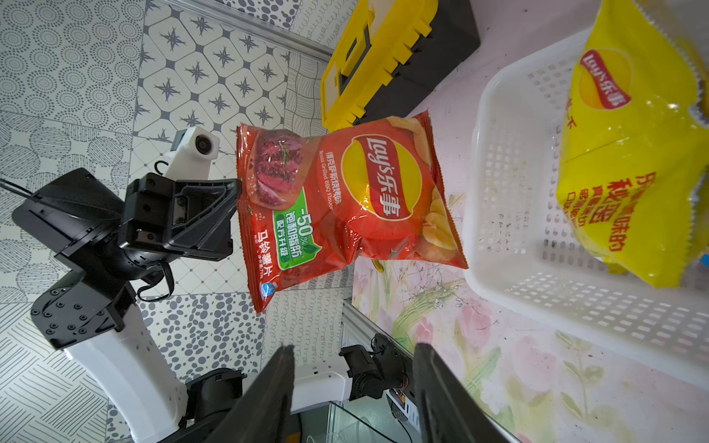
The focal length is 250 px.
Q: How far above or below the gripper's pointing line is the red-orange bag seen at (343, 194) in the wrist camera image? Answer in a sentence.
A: Relative to where the jaws point in the wrist view, the red-orange bag seen at (343, 194) is 0.005 m up.
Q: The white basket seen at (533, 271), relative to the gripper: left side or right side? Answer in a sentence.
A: The white basket seen at (533, 271) lies to the gripper's right.
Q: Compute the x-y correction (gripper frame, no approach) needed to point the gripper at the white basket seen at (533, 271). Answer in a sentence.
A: To line the gripper up with the white basket seen at (533, 271) in its own frame, it should move 0.243 m to the right and 0.123 m down.
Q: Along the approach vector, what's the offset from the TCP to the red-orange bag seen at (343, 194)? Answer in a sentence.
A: Depth-wise, along the approach, the red-orange bag seen at (343, 194) lies in front of the fingers by 0.144 m.
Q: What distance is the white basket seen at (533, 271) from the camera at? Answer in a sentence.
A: Relative to the camera, the white basket seen at (533, 271) sits at a depth of 0.334 m.
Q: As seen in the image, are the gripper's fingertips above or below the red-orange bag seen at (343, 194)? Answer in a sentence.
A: The gripper's fingertips appear below the red-orange bag seen at (343, 194) in the image.
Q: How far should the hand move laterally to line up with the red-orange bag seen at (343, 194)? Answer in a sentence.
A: Laterally, the red-orange bag seen at (343, 194) lies away from the gripper tips by 0.009 m to the left.
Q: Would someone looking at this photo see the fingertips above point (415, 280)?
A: No.
